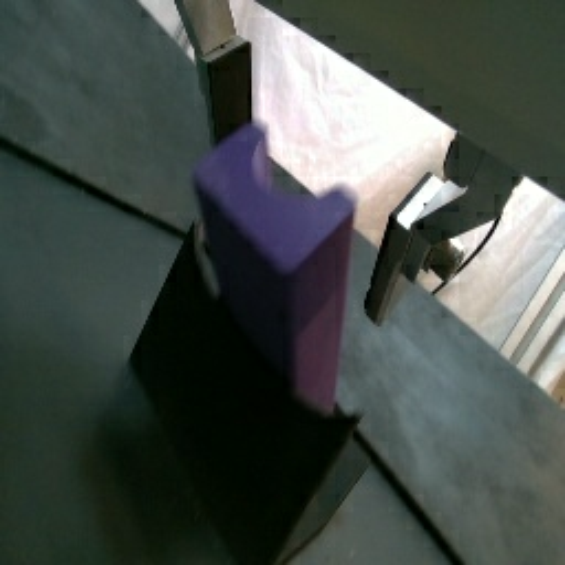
Quick one: pixel (281, 497) or pixel (356, 340), which is farther out from the camera?
Of the two, pixel (356, 340) and pixel (281, 497), the farther is pixel (356, 340).
distance camera pixel (219, 424)
Seen from the camera, pixel (219, 424) lies at a depth of 6.5 inches.
Of pixel (462, 475) and pixel (171, 537), which has the smaller depth?
Looking at pixel (462, 475) and pixel (171, 537), what sits nearer the lens is pixel (171, 537).
Roughly how far is pixel (356, 340) from pixel (281, 497) in the actual scene?
distance from pixel (356, 340) to pixel (281, 497) is roughly 11.2 inches
If you measured from the camera, would pixel (160, 524) or pixel (402, 160) be closer?
Between pixel (160, 524) and pixel (402, 160), the one more in the foreground is pixel (160, 524).
